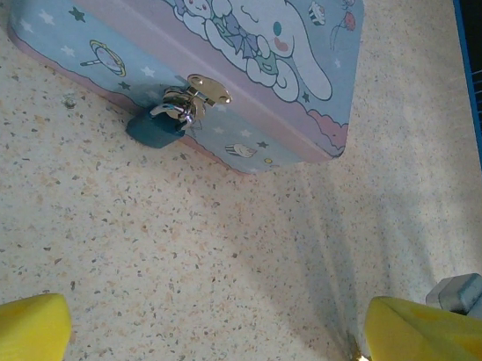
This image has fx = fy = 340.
Which side should I shove the small dark padlock at column 157, row 126 from, right or left, so it slides out of the frame across the more distant side edge?
Answer: left
If I add a logo on one half, which half keeps it off the small dark padlock at column 157, row 126, right or left?
Answer: right
